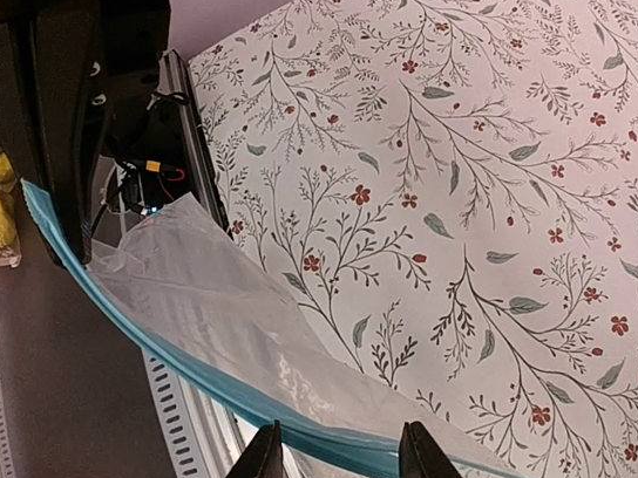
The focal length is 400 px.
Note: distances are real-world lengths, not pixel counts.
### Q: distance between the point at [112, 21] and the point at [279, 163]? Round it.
29 cm

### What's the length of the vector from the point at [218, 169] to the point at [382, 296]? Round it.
24 cm

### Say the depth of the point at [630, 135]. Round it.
29 cm

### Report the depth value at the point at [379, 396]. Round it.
30 cm

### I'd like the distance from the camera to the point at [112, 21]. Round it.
12 cm

